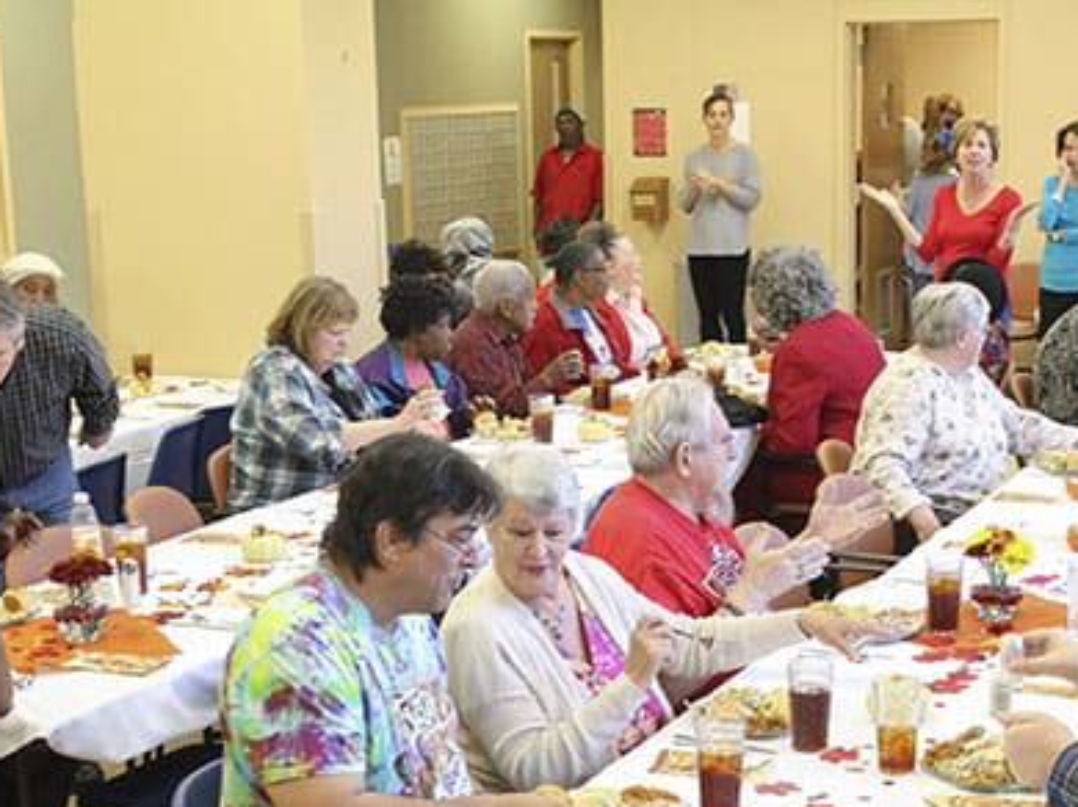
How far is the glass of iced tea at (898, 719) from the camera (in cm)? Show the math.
Endpoints: (898, 674), (898, 775)
Actual span ≈ 16.0 cm
Apparent span = 775 - 674 = 101 px
Focal length ≈ 2050 px
Distance = focal length × actual span / apparent span = 2050 × 16.0 / 101 = 324.8 cm
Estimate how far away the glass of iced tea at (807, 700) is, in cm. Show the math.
Endpoints: (810, 646), (810, 754)
Actual span ≈ 17.4 cm
Apparent span = 754 - 646 = 108 px
Distance = focal length × actual span / apparent span = 2050 × 17.4 / 108 = 330.3 cm
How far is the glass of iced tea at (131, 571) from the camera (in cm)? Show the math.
Endpoints: (128, 522), (132, 608)
Actual span ≈ 18.8 cm
Apparent span = √((132 - 128)² + (608 - 522)²) = 86 px
Distance = focal length × actual span / apparent span = 2050 × 18.8 / 86 = 448.1 cm
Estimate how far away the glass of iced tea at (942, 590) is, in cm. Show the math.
Endpoints: (944, 549), (944, 632)
Actual span ≈ 16.2 cm
Apparent span = 632 - 549 = 83 px
Distance = focal length × actual span / apparent span = 2050 × 16.2 / 83 = 400.1 cm
